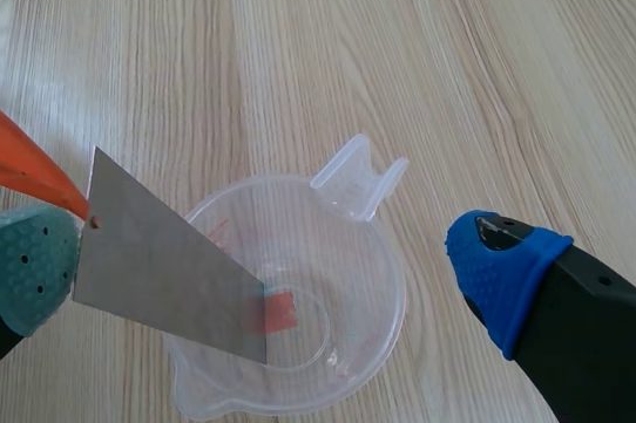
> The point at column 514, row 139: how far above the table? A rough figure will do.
0 centimeters.
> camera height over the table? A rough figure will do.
26 centimeters.
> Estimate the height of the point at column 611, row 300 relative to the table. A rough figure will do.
19 centimeters.
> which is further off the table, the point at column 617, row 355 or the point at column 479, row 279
The point at column 617, row 355.
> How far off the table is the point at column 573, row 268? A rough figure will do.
18 centimeters.
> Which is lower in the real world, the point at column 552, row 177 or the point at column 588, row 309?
The point at column 552, row 177.
